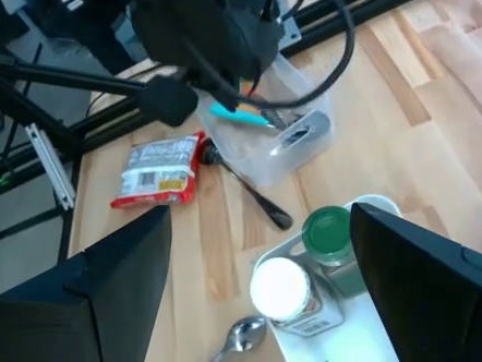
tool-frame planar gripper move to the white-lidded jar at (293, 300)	right 0.032 m / down 0.127 m
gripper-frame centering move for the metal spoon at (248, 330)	right 0.003 m / down 0.232 m
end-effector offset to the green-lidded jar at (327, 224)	right 0.061 m / down 0.084 m / forward 0.143 m
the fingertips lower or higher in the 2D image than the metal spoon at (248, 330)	higher
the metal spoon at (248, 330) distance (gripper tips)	0.295 m
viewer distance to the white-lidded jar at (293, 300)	0.255 m
